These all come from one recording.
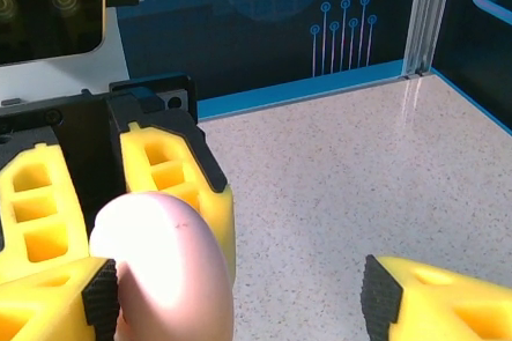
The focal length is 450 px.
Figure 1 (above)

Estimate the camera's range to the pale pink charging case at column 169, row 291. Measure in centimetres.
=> 8.8 centimetres.
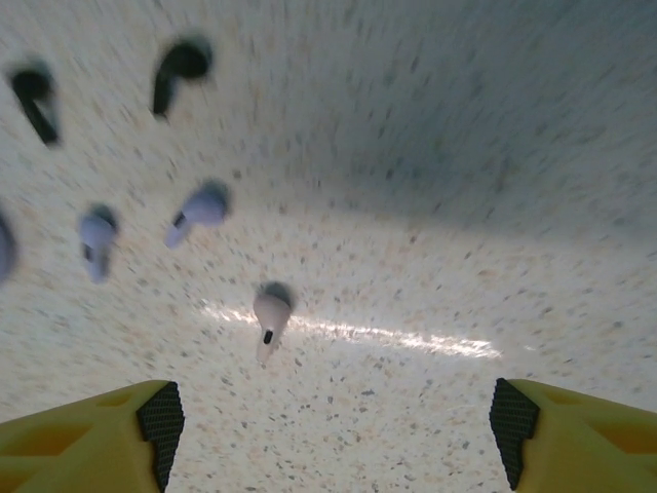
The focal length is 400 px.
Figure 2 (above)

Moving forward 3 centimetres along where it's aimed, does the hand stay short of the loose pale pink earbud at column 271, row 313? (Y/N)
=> Y.
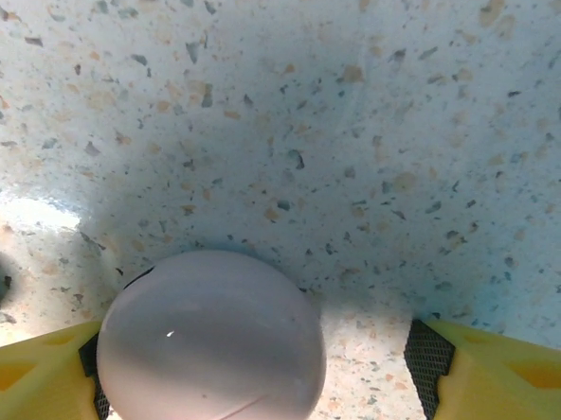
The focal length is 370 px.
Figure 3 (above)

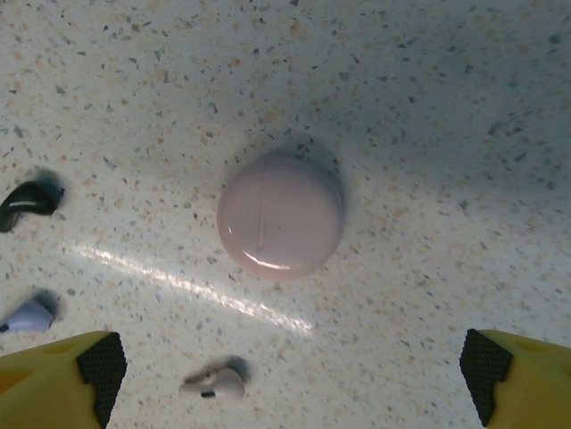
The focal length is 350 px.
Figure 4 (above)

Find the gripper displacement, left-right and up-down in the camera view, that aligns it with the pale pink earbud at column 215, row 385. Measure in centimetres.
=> Left 3.5 centimetres, then down 6.9 centimetres.
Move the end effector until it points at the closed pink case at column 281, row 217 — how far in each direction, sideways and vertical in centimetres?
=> Left 0.4 centimetres, then up 1.2 centimetres.
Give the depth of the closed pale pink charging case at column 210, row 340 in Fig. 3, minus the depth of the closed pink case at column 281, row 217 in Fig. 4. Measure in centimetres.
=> -6.7 centimetres.
